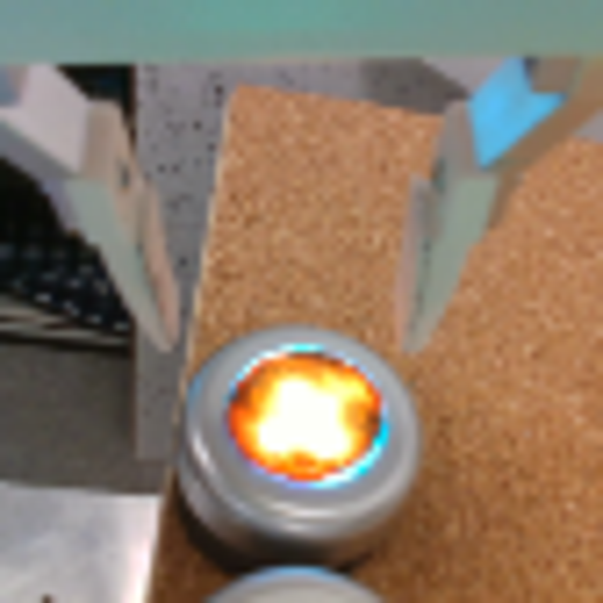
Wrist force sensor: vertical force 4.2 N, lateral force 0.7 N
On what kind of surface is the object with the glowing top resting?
It is resting on a brown, cork-like surface.
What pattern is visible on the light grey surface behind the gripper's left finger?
Small dark speckles
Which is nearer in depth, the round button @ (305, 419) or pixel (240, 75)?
the round button @ (305, 419)
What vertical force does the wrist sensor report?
4.2 N
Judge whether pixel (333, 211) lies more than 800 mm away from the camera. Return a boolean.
false
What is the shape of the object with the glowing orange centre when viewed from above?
Round
